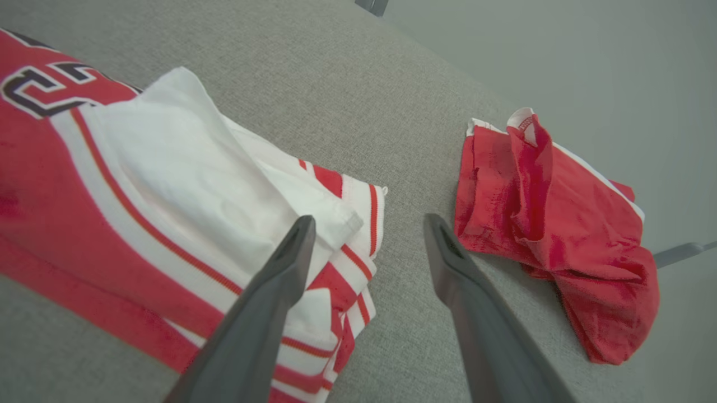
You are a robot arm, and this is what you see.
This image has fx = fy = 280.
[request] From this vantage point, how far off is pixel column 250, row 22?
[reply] approx. 23.5 centimeters
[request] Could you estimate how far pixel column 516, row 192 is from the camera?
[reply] approx. 18.3 centimeters
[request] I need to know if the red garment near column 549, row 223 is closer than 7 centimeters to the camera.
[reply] no
